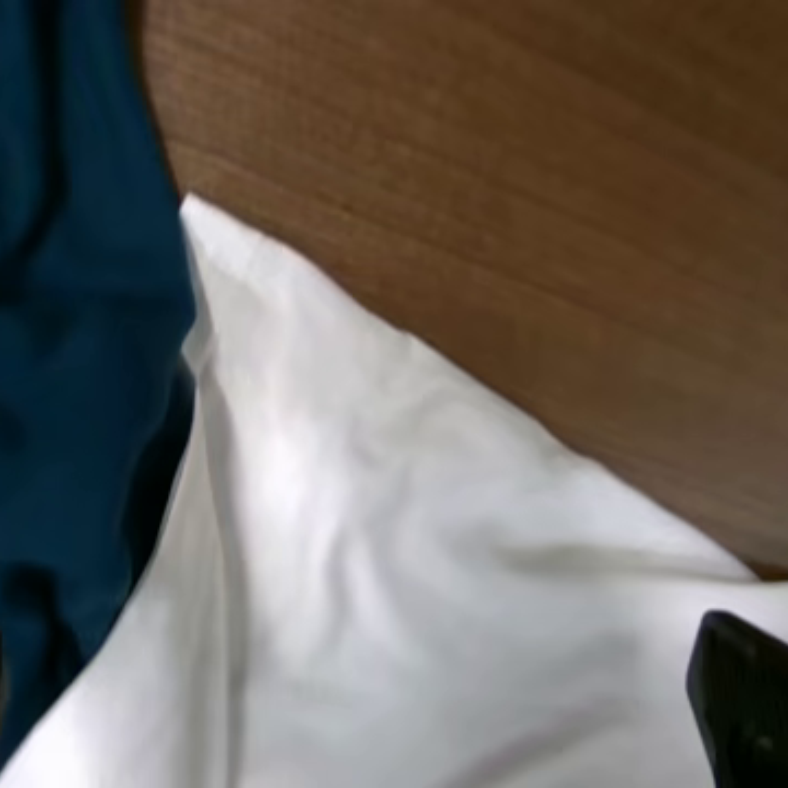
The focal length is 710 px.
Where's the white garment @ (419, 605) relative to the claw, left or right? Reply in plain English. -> Looks like right.
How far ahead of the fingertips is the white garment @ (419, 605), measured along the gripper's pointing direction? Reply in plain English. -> About 10.7 cm, forward only.
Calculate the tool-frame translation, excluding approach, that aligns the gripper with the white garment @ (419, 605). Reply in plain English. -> You'd move 2.2 cm to the right and 9.1 cm down.
